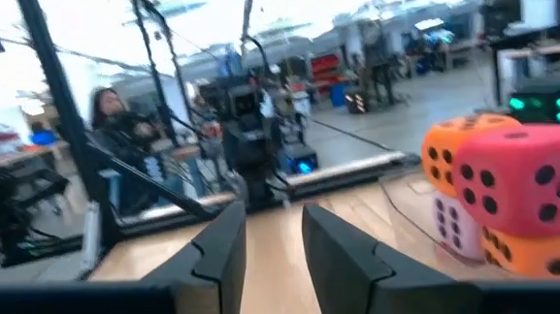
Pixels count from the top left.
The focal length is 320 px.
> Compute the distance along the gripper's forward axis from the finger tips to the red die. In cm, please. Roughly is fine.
15 cm forward.
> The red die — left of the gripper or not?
No.
